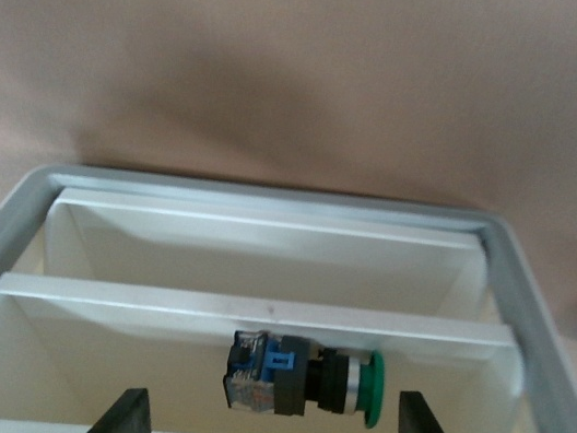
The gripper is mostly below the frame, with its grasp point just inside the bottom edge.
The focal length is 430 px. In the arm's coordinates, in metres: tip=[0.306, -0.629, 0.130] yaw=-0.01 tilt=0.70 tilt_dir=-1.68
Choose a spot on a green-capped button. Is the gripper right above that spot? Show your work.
Green-capped button: pixel (303, 382)
Where the gripper would land: (287, 309)
Gap right in the picture ~ 0.009 m
Gap up in the picture ~ -0.029 m
Picture right, in the arm's axes = (cos(yaw), sin(yaw)) = (cos(-0.01), sin(-0.01)) = (1.000, -0.010)
Picture up, in the arm's axes = (-sin(yaw), cos(yaw)) = (0.010, 1.000)
Move = gap right * picture right + gap up * picture up = 0.009 * (1.000, -0.010) + (-0.029) * (0.010, 1.000) = (0.009, -0.029) m
Target = tip + move = (0.306, -0.629) + (0.009, -0.029) = (0.315, -0.658) m
Distance to move = sqrt(0.009**2 + (-0.029)**2) = 0.030 m
Lined up (within 0.02 m)? 0.030 >= 0.02, so no
